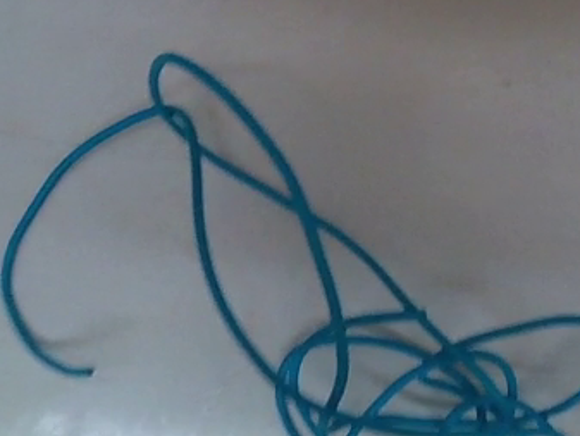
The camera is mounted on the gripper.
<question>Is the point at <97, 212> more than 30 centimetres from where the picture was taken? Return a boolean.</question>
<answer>False</answer>
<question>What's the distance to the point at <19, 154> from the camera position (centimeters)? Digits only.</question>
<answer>14.1</answer>
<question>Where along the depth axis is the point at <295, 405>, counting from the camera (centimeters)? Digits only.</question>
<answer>14.5</answer>
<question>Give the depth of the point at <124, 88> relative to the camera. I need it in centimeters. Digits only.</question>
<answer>13.7</answer>
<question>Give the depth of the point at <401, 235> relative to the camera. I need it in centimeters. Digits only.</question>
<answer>13.7</answer>
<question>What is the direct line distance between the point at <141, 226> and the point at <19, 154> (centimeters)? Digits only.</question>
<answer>2.9</answer>
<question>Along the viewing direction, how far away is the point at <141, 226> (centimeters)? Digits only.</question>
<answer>14.1</answer>
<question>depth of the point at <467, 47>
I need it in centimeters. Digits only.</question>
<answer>13.0</answer>
